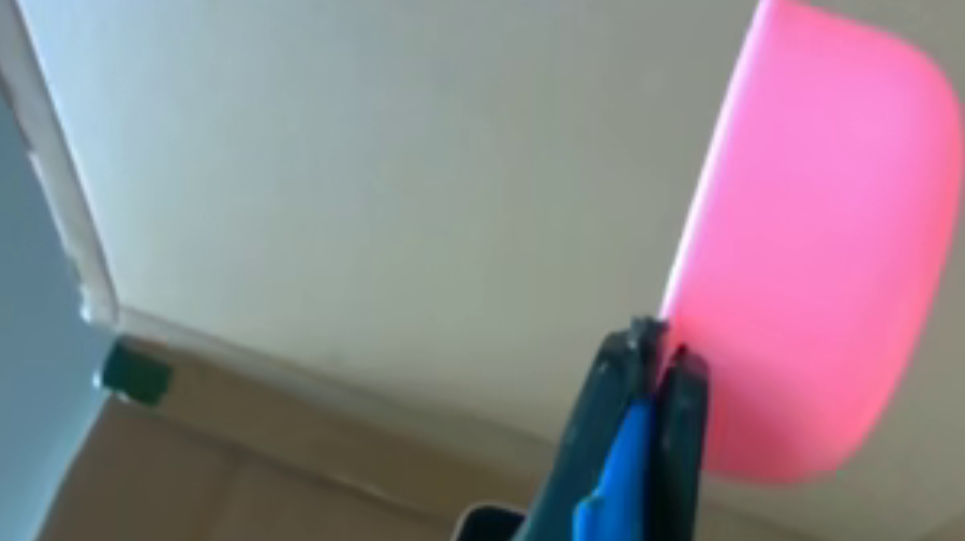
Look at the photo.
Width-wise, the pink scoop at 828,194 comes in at 3.4 cm.
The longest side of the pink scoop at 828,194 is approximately 6.1 cm.
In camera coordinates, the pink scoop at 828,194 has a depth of 13.0 cm.
